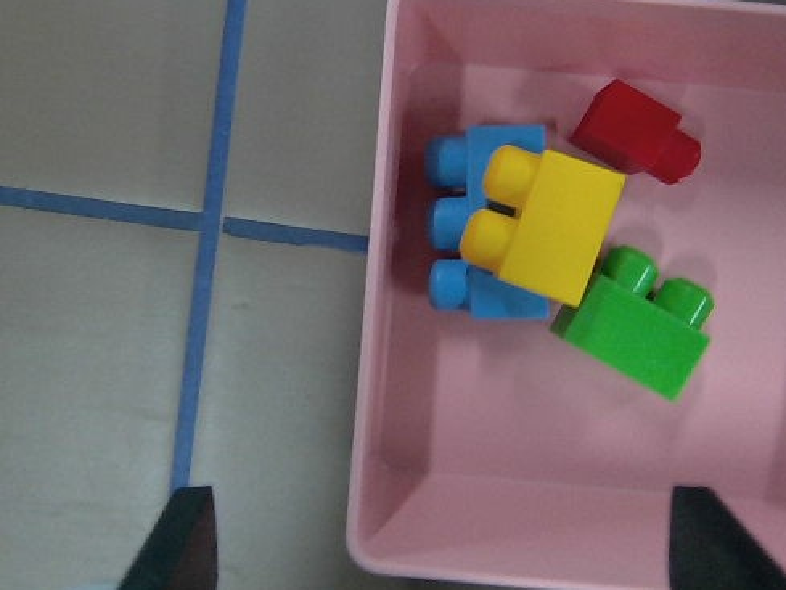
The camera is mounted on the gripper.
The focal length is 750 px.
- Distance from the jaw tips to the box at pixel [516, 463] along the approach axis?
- approximately 22.6 centimetres
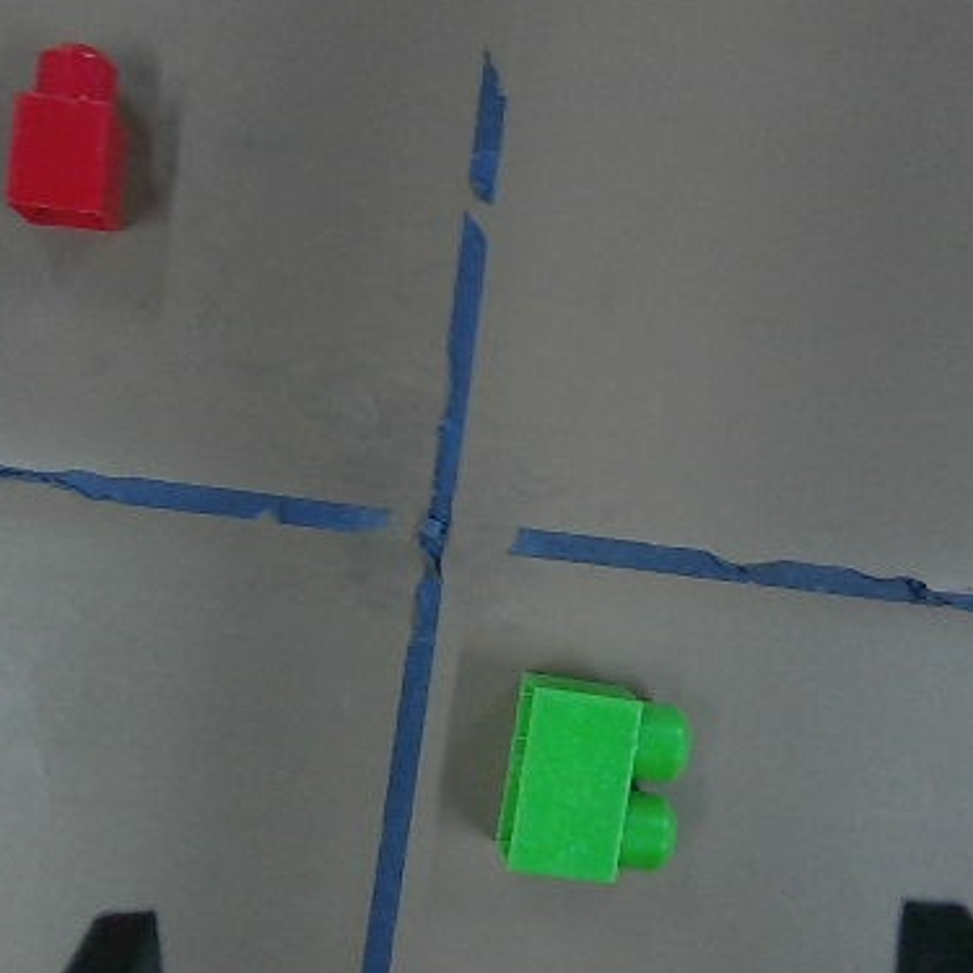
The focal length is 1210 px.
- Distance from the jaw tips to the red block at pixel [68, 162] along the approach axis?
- approximately 25.2 centimetres
